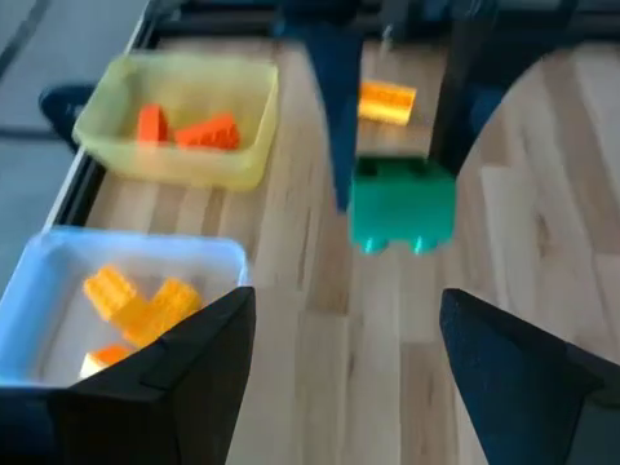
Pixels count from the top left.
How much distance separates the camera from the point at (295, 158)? 466 millimeters
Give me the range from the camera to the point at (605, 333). 349 millimeters
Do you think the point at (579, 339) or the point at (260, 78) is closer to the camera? the point at (579, 339)
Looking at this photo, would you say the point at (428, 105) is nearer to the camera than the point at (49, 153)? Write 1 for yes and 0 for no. 1
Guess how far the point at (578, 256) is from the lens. 386 millimeters
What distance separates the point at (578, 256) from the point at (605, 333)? 74 millimeters
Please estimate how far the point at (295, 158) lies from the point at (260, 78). 108 millimeters
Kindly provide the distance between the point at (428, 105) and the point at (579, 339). 297 millimeters
